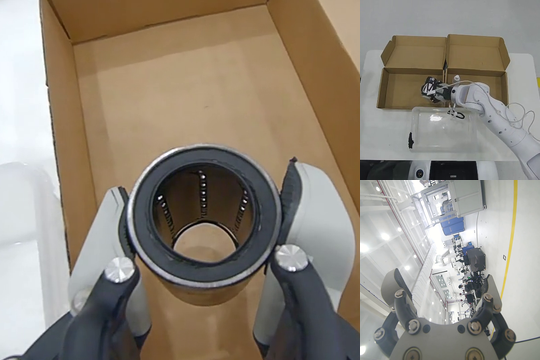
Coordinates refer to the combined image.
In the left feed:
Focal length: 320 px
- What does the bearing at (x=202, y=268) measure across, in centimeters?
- 5.2 centimeters
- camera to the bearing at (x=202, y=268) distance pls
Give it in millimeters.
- 102 millimeters
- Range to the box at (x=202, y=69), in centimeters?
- 30.1 centimeters
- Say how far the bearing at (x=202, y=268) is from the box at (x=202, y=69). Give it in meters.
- 0.242 meters
